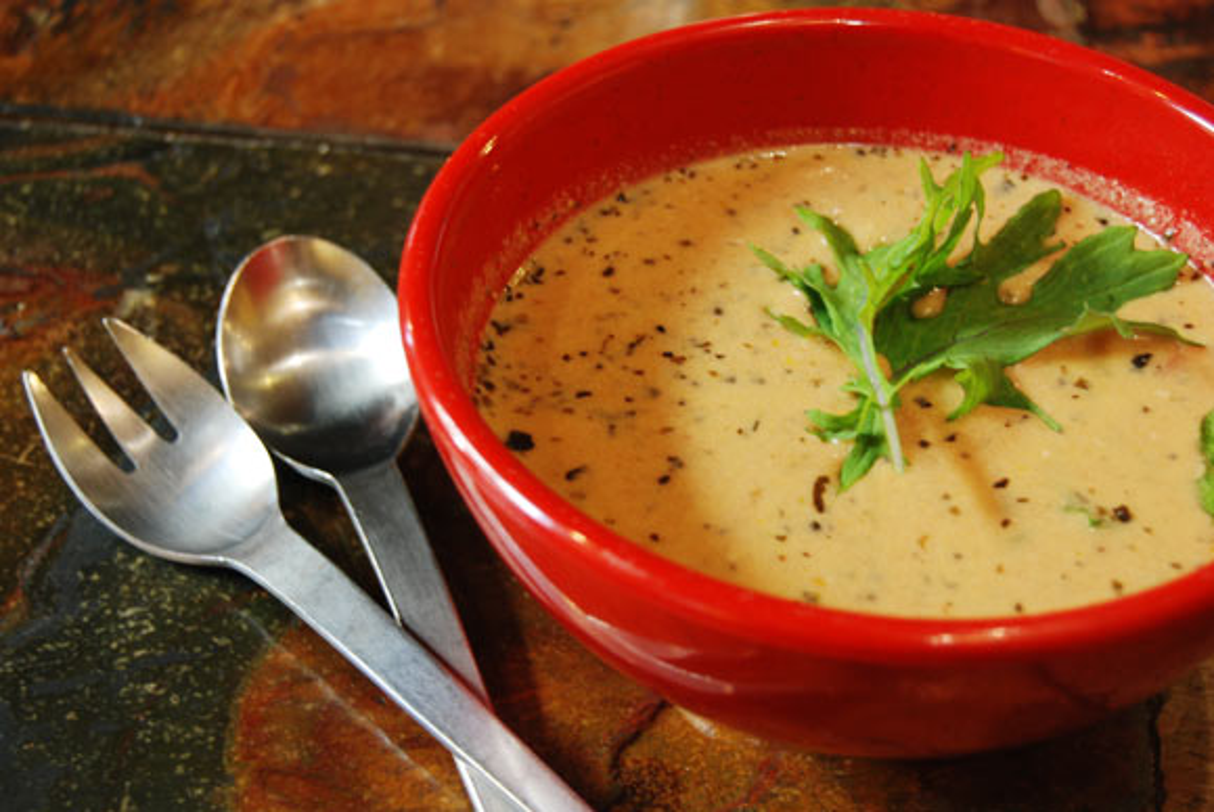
1. the point at <1083, 421> further from lens than the spoon bowl located at <317, 356>
Answer yes or no.
no
2. Where along the depth axis is the spoon handle located at <407, 564>, counting from the camera? Use a full sentence.
The distance from the camera to the spoon handle located at <407, 564> is 338 millimetres.
3. Tell me how far into the scene the green leafy garnish located at <968, 304> sits, measured from the camera. Use a full sentence.
The photo places the green leafy garnish located at <968, 304> at a depth of 335 millimetres.
4. Please identify which of the point at <639, 130> and the point at <1156, 450> is nearest the camera. Use a full sentence.
Checking the point at <639, 130> against the point at <1156, 450>, the one with less depth is the point at <1156, 450>.
